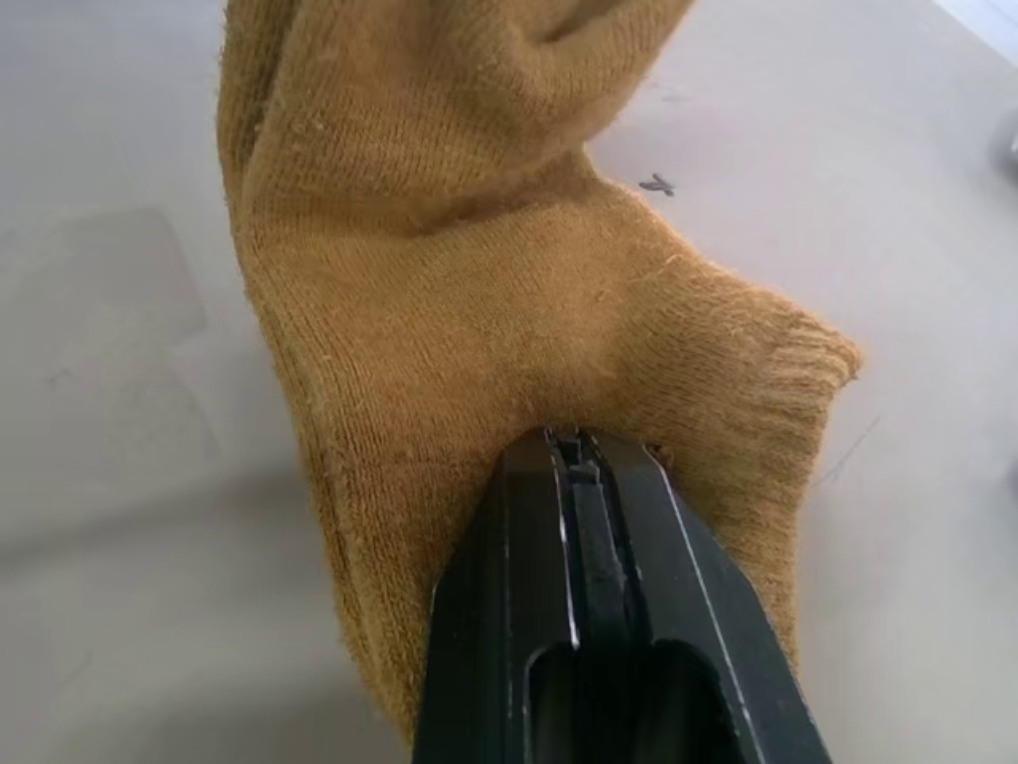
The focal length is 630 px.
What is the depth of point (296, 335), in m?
0.086
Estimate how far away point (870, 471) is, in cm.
12.1
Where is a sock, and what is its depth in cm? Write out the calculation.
Location: (457, 290)
Opposite edges: (279, 377), (741, 281)
Span in the image = √((741 - 279)² + (377 - 281)²) = 472 px
True span ≈ 7.4 cm
Distance from the camera = focal length · true span / span in the image = 630 · 7.4 / 472 = 9.9 cm
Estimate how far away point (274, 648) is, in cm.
8.6
